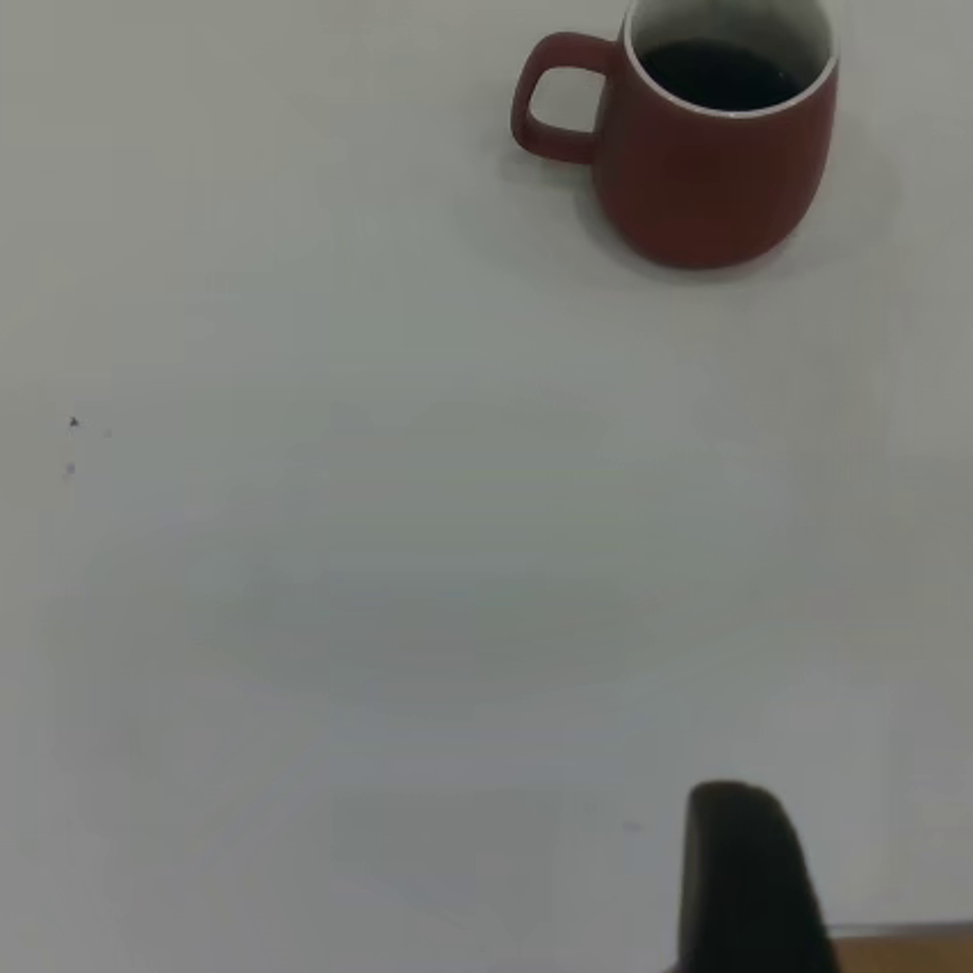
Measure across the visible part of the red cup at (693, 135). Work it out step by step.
True size ≈ 12.8 cm
Endpoints: (513, 135), (830, 135)
Size in pixels = 830 − 513 = 317 px
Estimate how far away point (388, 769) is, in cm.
47.7
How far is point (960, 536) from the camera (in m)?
0.511
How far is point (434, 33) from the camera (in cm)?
61.5
